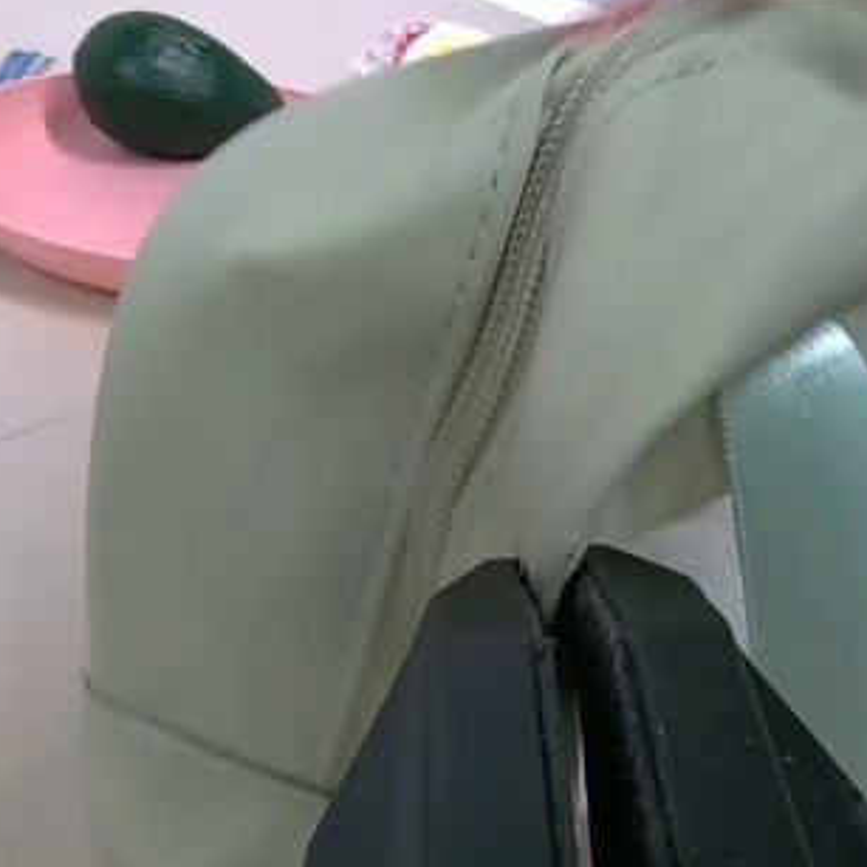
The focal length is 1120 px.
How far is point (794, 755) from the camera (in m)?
0.069
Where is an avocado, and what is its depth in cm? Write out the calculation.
Position in the image: (176, 83)
Endpoints: (125, 146), (208, 36)
Size in the image = sqrt((208 - 125)^2 + (146 - 36)^2) = 138 px
Physical size ≈ 5.9 cm
Depth = focal length * physical size / size in the image = 1120 * 5.9 / 138 = 47.9 cm
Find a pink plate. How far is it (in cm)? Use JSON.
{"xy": [74, 196], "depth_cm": 44.3}
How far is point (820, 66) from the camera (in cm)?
13.0
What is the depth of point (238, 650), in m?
0.137
